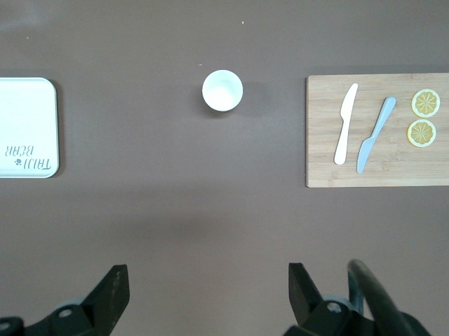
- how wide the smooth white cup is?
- 78 millimeters.
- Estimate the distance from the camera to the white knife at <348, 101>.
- 568 millimeters.
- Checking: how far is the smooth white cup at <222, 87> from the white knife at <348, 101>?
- 267 millimeters.
